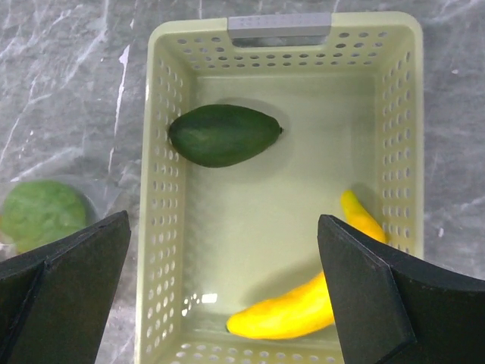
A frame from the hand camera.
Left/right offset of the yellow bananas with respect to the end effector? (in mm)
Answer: 58 millimetres right
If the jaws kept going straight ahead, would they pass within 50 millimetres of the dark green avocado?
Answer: no
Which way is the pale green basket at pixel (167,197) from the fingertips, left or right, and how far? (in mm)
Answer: 57 millimetres left
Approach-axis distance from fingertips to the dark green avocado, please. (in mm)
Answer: 128 millimetres
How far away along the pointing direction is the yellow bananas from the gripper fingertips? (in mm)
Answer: 9 millimetres
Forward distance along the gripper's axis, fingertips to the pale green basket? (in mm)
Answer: 98 millimetres
